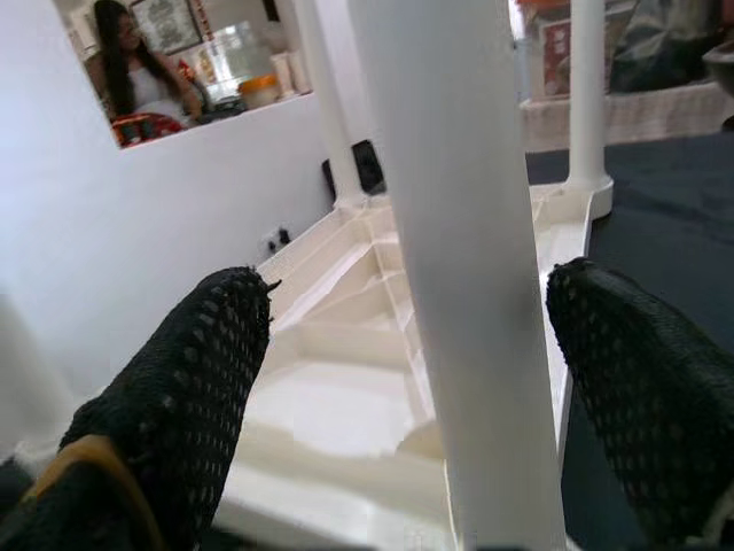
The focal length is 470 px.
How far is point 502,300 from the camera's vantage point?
91mm

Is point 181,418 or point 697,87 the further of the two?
point 697,87

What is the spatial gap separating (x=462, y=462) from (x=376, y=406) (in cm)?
22.4

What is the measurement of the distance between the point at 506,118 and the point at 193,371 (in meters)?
0.067

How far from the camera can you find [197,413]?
0.067 meters

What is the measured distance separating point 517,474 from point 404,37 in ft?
0.303

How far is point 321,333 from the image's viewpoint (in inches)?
15.41

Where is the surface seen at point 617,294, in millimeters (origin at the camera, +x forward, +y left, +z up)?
(78, -41, -4)

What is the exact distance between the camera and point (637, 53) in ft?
3.422

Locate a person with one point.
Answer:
(120, 69)

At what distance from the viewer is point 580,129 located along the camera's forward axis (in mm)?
507

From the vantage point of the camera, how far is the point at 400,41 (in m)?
0.079

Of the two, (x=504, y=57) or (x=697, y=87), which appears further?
(x=697, y=87)

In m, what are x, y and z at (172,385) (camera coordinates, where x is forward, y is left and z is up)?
(0.063, 0.027, -0.016)

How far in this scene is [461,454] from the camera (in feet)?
0.350

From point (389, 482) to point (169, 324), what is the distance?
20.5cm

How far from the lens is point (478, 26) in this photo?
0.080 meters

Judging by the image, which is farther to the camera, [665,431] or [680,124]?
[680,124]
